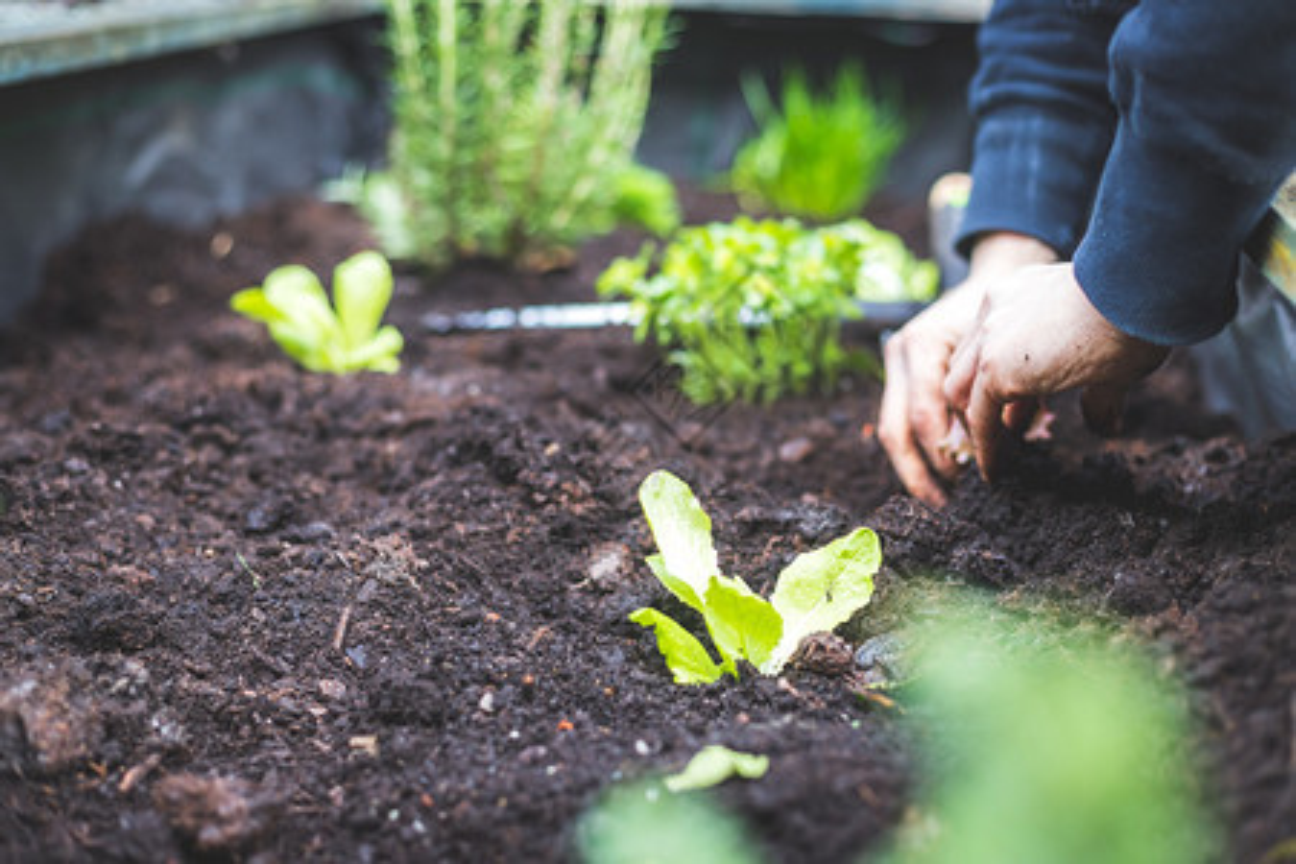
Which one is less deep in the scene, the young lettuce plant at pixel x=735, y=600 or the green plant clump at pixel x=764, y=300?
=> The young lettuce plant.
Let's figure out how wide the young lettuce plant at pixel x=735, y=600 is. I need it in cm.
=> 9.5 centimetres or so.
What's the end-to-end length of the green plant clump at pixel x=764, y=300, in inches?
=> I'd guess 7.9 inches.
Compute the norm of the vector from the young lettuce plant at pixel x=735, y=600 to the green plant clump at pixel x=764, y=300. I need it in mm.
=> That's roughly 273 millimetres.
